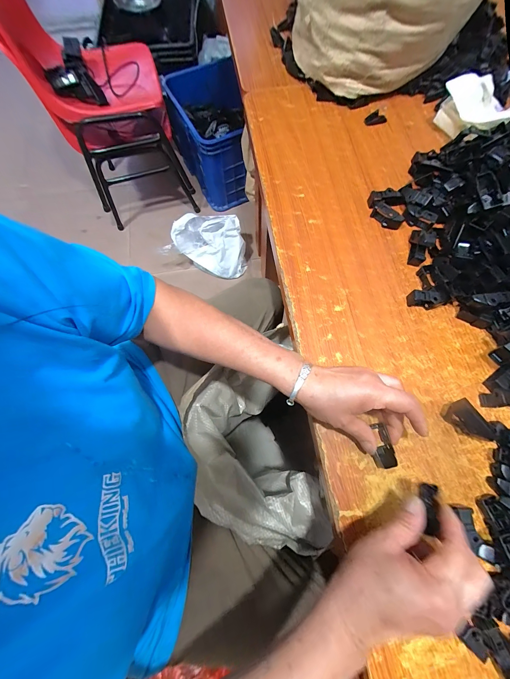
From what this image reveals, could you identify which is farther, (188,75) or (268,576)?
(188,75)

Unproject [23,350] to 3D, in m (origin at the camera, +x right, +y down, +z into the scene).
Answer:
(-0.163, 0.008, 0.187)

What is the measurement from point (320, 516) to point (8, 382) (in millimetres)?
432

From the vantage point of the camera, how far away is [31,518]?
19.1 cm

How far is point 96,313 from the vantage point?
238 millimetres

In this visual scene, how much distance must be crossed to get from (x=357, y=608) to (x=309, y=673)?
5.8 cm

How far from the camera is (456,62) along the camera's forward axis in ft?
1.701

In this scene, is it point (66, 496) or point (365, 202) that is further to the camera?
point (365, 202)

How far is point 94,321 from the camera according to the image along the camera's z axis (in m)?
0.236

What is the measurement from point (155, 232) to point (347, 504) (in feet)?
4.036

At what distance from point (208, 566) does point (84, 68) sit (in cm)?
128.2

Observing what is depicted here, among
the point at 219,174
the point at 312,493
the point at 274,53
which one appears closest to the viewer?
the point at 312,493

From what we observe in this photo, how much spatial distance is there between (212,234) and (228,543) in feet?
3.021

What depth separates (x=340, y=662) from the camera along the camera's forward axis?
0.206m

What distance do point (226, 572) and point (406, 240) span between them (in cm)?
56.4

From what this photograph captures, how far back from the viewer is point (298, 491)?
442 millimetres

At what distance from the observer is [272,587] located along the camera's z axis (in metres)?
0.421

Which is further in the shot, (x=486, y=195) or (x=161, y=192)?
(x=161, y=192)

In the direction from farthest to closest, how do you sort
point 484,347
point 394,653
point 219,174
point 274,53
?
point 219,174, point 274,53, point 484,347, point 394,653

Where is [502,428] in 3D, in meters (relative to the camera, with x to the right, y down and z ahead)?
(0.298, 0.107, 0.320)

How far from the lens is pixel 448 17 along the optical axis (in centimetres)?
43.1

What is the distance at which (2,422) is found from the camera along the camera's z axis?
180mm

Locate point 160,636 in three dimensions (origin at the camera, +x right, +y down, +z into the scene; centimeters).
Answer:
(-11.9, 37.5, 33.5)
